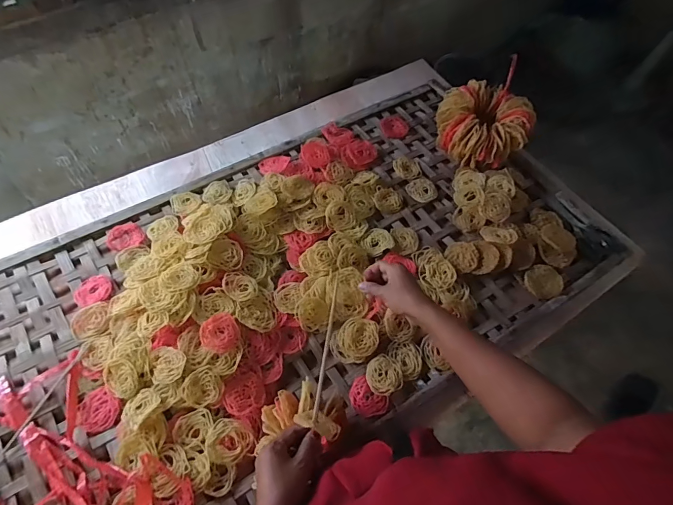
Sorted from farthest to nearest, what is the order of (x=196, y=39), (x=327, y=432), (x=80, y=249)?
(x=196, y=39) > (x=80, y=249) > (x=327, y=432)

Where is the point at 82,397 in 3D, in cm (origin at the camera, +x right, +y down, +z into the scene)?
(-40.7, 23.2, 62.6)

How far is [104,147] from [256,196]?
2.575 ft

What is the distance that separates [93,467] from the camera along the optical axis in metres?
0.582

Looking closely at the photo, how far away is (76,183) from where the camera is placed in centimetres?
129.1

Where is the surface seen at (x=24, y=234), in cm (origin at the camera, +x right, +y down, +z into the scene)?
(-61.4, -3.5, 76.7)

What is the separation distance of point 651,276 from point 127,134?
191.6 cm

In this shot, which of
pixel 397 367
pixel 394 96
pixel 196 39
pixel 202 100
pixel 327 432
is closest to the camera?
pixel 327 432

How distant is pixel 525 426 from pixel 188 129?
1.349 meters

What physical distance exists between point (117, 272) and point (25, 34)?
690 mm

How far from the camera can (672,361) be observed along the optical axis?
4.197 feet

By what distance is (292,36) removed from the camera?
1.376 meters

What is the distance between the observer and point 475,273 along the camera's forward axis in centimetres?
74.9

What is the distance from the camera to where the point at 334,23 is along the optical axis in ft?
4.771

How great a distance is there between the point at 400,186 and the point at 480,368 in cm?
47.5

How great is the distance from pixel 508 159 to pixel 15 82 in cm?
123.8

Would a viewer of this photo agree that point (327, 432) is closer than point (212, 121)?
Yes

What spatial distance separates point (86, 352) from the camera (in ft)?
2.144

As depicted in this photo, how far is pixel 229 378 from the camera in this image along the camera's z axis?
2.076ft

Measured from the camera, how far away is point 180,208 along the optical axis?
0.798 meters

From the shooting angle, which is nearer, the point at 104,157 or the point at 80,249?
the point at 80,249

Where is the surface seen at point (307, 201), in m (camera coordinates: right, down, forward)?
(-0.060, -0.105, 0.802)

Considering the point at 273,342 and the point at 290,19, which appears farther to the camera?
the point at 290,19
